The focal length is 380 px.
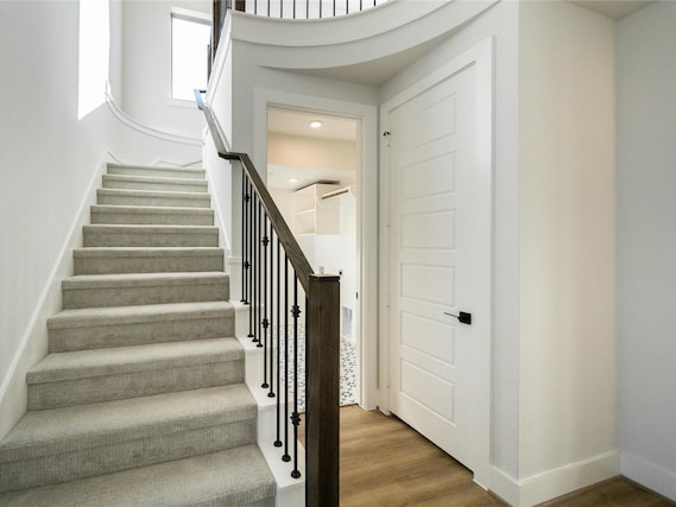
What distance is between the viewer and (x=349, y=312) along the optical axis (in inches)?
215

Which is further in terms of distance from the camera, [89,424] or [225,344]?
[225,344]

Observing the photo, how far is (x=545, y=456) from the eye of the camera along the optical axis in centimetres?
196

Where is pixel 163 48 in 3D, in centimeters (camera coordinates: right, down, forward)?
(-238, -280, 508)

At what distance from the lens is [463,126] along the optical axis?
2.23 metres

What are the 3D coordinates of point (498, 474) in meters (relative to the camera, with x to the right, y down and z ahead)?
(0.82, 1.13, 1.98)

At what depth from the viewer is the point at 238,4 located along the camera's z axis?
2612mm

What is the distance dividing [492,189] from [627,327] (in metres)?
1.08

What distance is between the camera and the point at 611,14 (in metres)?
2.13

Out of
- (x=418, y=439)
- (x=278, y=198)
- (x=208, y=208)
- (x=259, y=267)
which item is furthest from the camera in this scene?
(x=278, y=198)

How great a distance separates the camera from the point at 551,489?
1.96 m

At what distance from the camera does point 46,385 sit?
163cm

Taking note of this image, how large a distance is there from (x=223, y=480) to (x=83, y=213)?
2.10 m

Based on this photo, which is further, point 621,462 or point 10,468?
point 621,462

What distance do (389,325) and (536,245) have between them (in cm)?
131

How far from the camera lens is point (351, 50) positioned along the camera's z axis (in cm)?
262

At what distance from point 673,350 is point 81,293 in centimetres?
316

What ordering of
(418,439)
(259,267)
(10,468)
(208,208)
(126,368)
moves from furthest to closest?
(208,208)
(418,439)
(259,267)
(126,368)
(10,468)

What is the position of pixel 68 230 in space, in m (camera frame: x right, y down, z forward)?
(-1.67, -0.14, 2.28)

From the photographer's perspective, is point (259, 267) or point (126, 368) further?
point (259, 267)

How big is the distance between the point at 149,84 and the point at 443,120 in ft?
14.4

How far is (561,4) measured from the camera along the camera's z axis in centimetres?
199

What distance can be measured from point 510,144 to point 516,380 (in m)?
1.17
